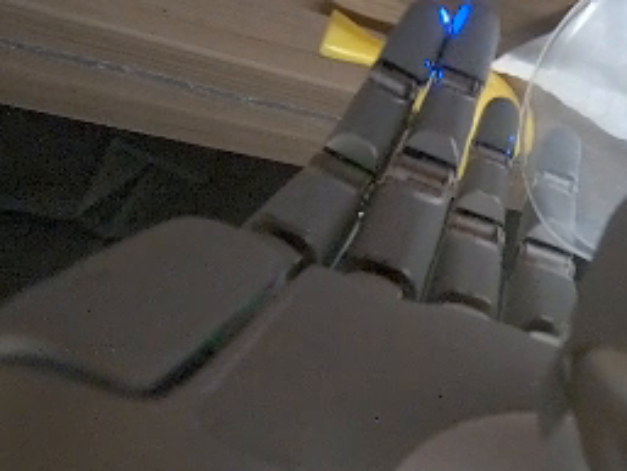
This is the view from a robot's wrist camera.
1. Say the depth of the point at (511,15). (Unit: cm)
roughly 17.2 cm
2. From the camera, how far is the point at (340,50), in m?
roughly 0.205 m
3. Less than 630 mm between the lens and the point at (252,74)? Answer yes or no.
yes
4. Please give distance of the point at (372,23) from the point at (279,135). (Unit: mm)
roughly 279 mm
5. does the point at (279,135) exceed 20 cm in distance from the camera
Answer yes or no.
yes
